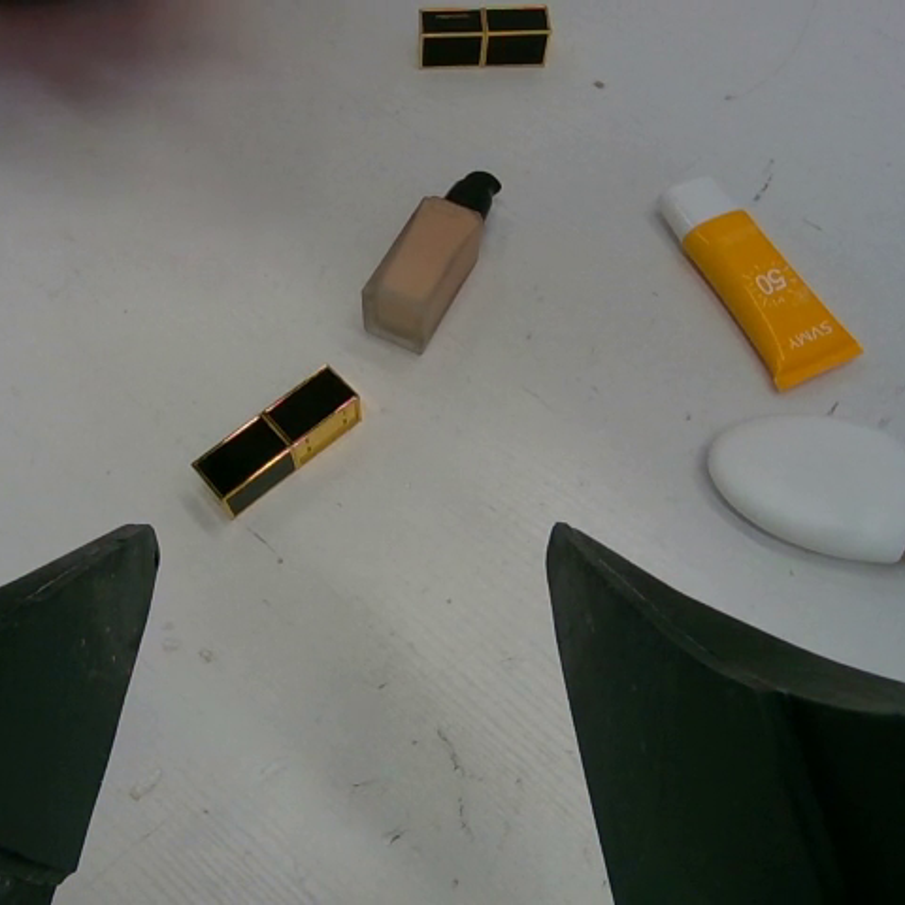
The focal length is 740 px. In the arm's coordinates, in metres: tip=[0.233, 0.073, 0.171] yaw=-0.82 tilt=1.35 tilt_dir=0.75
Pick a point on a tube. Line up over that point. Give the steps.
Tube: pixel (789, 325)
Spot straight below the gripper: (369, 682)
Error right in the image ≈ 0.191 m
Error up in the image ≈ 0.155 m
Image right, in the arm's axes = (cos(yaw), sin(yaw)) = (cos(-0.82), sin(-0.82)) = (0.682, -0.731)
Image up, in the arm's axes = (-sin(yaw), cos(yaw)) = (0.731, 0.682)
Move = error right × image right + error up × image up = 0.191 × (0.682, -0.731) + 0.155 × (0.731, 0.682) = (0.244, -0.034) m
Goal = tip + move = (0.233, 0.073) + (0.244, -0.034) = (0.477, 0.039) m
Distance to move = √(0.244² + (-0.034)²) = 0.246 m
Lined up before the move (within 0.02 m)? 0.246 ≥ 0.02, so no
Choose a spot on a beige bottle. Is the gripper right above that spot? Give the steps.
Beige bottle: pixel (411, 291)
Spot straight below the gripper: (369, 682)
Error right in the image ≈ 0.018 m
Error up in the image ≈ 0.165 m
Image right, in the arm's axes = (cos(yaw), sin(yaw)) = (cos(-0.82), sin(-0.82)) = (0.682, -0.731)
Image up, in the arm's axes = (-sin(yaw), cos(yaw)) = (0.731, 0.682)
Move = error right × image right + error up × image up = 0.018 × (0.682, -0.731) + 0.165 × (0.731, 0.682) = (0.133, 0.099) m
Goal = tip + move = (0.233, 0.073) + (0.133, 0.099) = (0.366, 0.172) m
Distance to move = √(0.133² + 0.099²) = 0.166 m
Lined up (within 0.02 m)? 0.166 ≥ 0.02, so no
